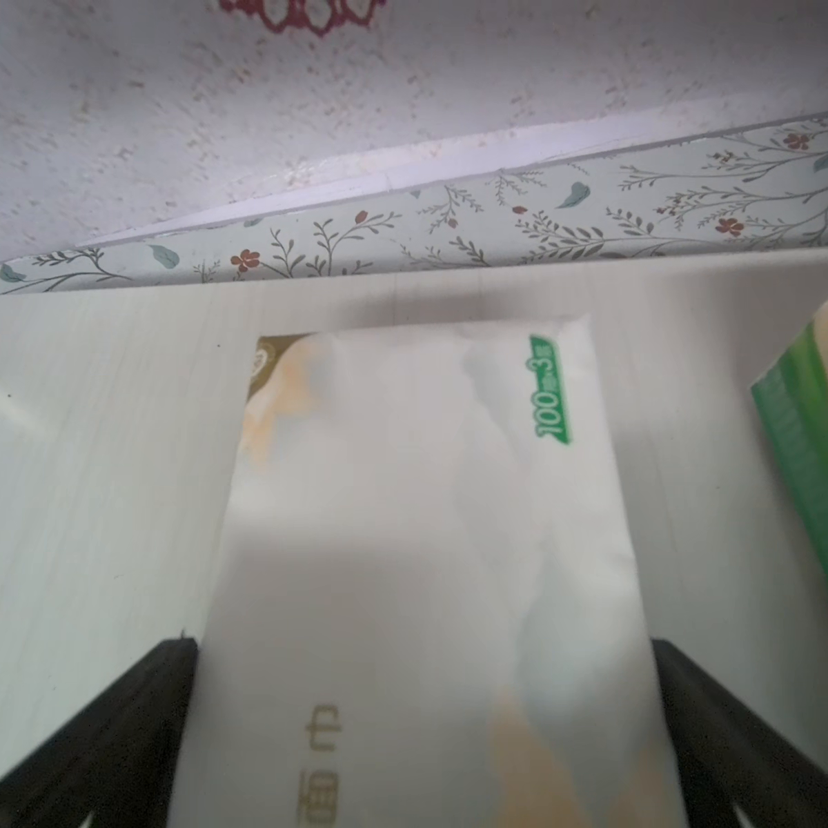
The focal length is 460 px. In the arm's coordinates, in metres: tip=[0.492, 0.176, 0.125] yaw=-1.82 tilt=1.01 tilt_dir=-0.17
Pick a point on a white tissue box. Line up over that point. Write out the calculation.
White tissue box: pixel (422, 501)
Going straight down, the gripper lands at: (433, 679)
Offset right in the image ≈ 0.003 m
Offset up in the image ≈ 0.028 m
Image right, in the arm's axes = (cos(yaw), sin(yaw)) = (cos(-1.82), sin(-1.82)) = (-0.247, -0.969)
Image up, in the arm's axes = (-sin(yaw), cos(yaw)) = (0.969, -0.247)
Move = offset right × image right + offset up × image up = 0.003 × (-0.247, -0.969) + 0.028 × (0.969, -0.247) = (0.026, -0.010) m
Target = tip + move = (0.492, 0.176) + (0.026, -0.010) = (0.518, 0.166) m
Distance to move = √(0.026² + (-0.010)²) = 0.028 m
Already lined up (within 0.02 m)? 0.028 ≥ 0.02, so no
